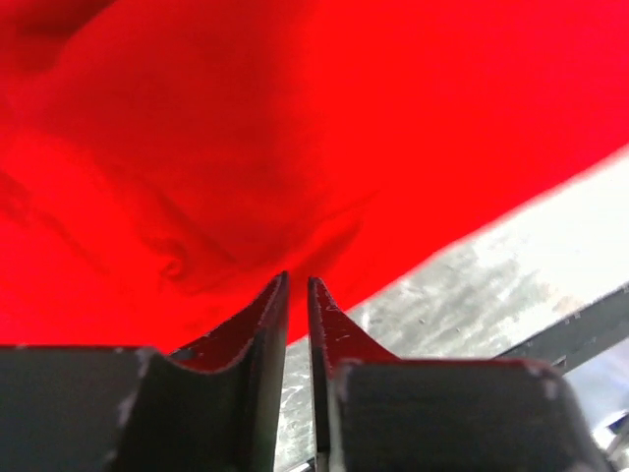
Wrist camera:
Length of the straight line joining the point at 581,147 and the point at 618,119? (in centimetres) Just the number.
2.0
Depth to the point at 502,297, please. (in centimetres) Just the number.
28.0
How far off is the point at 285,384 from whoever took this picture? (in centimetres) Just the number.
24.8
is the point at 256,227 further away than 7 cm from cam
Yes.
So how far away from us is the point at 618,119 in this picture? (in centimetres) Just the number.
18.2
